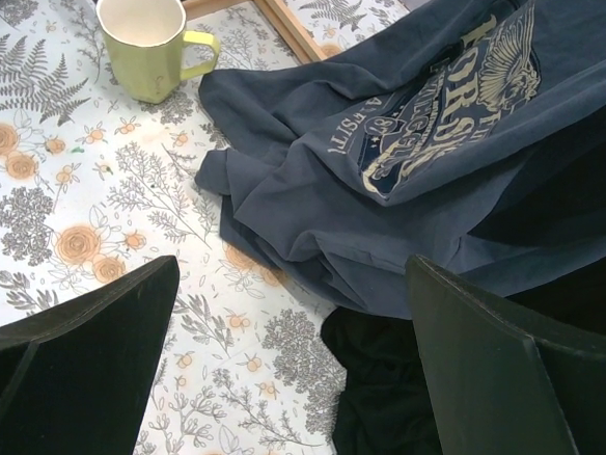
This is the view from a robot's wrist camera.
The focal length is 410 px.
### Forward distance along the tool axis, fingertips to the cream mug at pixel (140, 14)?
0.341 metres

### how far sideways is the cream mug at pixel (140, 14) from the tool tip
Left by 0.158 metres

